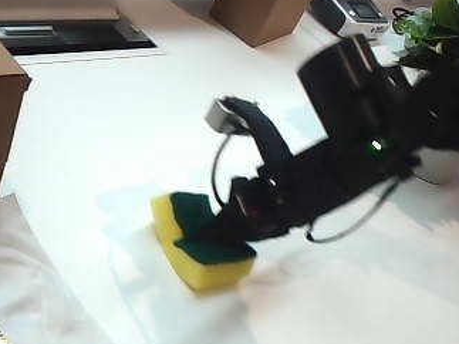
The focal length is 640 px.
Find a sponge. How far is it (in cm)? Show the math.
Pixel: (208, 265)
Edge pixels: (157, 196), (234, 283)
Size in pixels = sqrt((234 - 157)^2 + (283 - 196)^2) = 116 px
True size: about 10.6 cm
Depth = focal length * true size / size in pixels = 640 * 10.6 / 116 = 58.5 cm
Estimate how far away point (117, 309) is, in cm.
51.7
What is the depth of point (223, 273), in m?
0.577
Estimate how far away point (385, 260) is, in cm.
75.4
